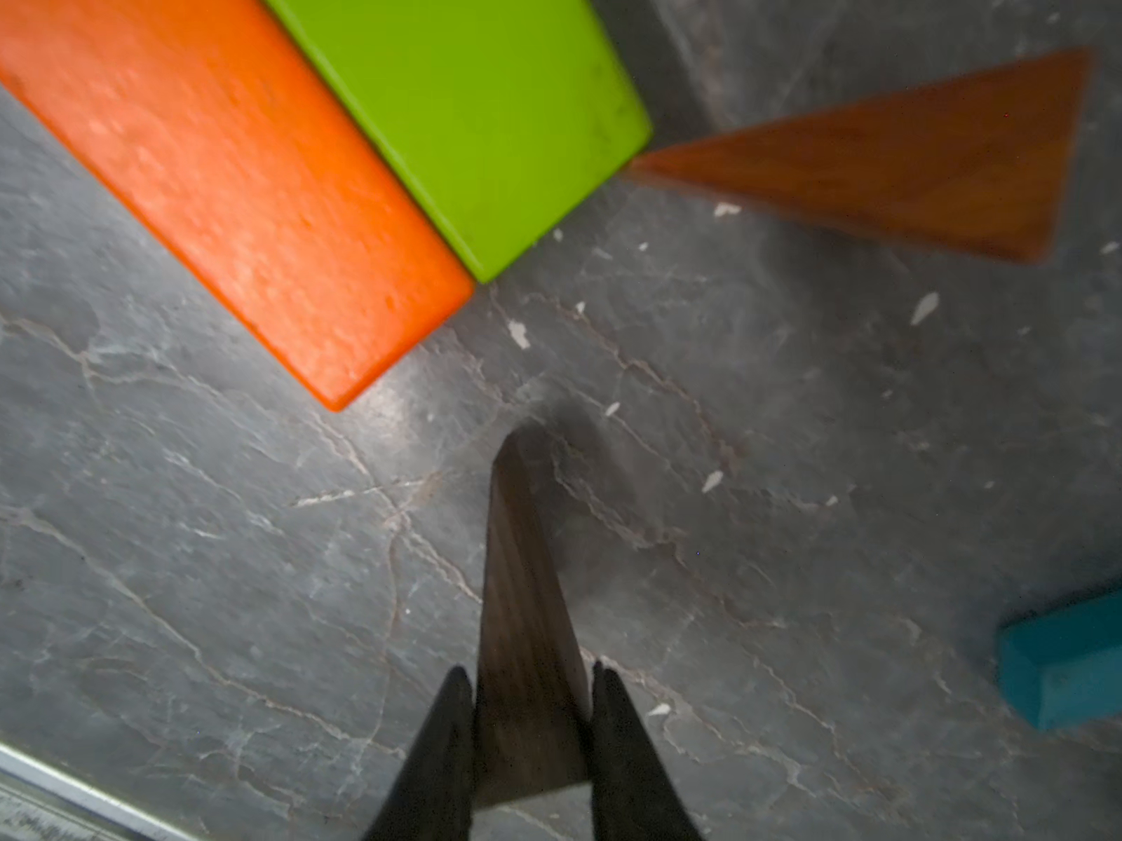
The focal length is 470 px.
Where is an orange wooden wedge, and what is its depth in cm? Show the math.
Pixel: (180, 94)
Edges: (136, 215), (299, 53)
Size in pixels = √((299 − 136)² + (215 − 53)²) = 230 px
Actual size ≈ 2.8 cm
Depth = focal length × actual size / size in pixels = 470 × 2.8 / 230 = 5.7 cm
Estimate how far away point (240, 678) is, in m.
0.133
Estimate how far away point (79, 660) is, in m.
0.127
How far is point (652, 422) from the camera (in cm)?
10.8
